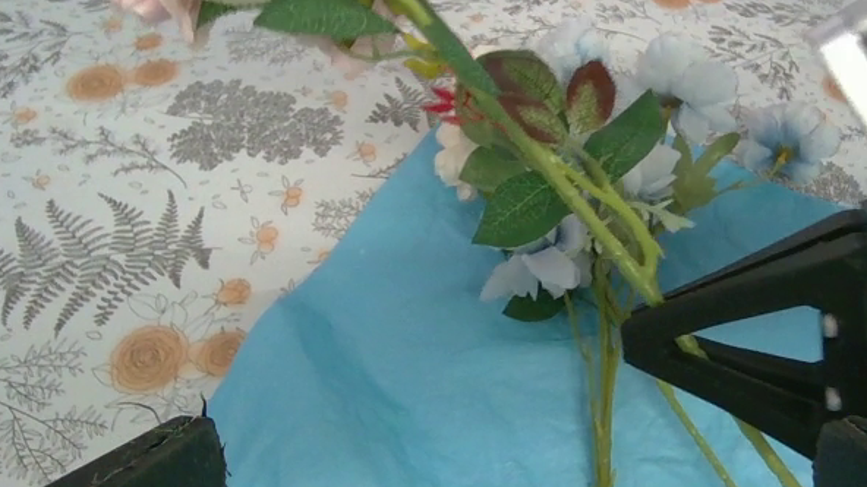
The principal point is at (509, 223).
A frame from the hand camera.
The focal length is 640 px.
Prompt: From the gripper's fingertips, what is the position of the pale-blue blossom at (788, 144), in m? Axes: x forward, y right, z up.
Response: (0.357, 0.198, 0.092)

